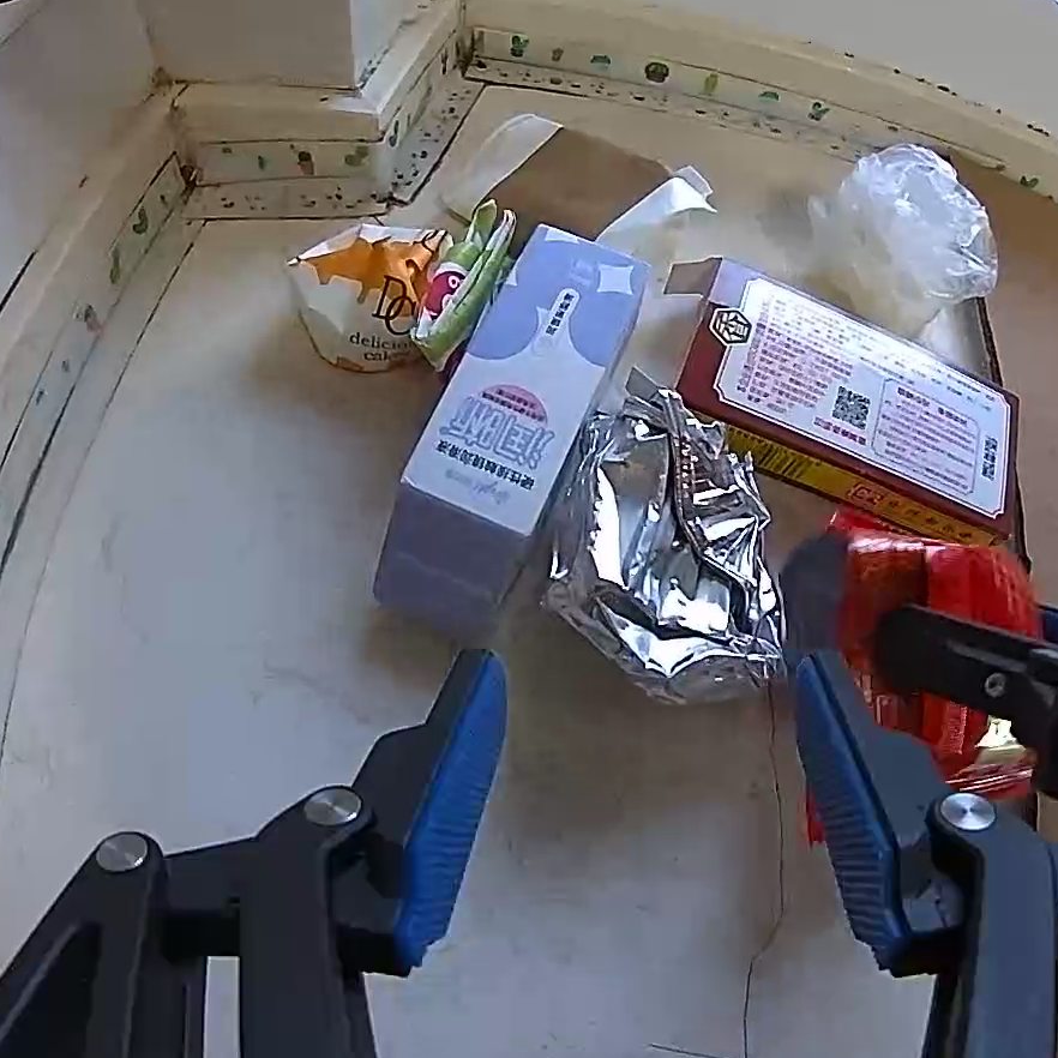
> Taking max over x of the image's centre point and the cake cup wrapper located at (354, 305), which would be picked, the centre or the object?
the centre
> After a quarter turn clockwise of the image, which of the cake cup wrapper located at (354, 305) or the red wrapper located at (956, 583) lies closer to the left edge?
the red wrapper
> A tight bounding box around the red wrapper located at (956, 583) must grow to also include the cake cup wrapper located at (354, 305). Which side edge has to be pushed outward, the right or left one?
left
